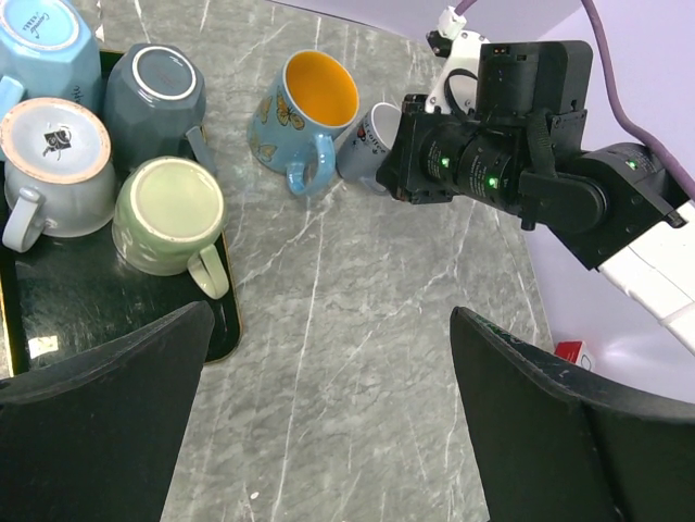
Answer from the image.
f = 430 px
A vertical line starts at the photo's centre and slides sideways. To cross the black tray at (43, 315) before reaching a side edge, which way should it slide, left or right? left
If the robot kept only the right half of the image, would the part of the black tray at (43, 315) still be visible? no
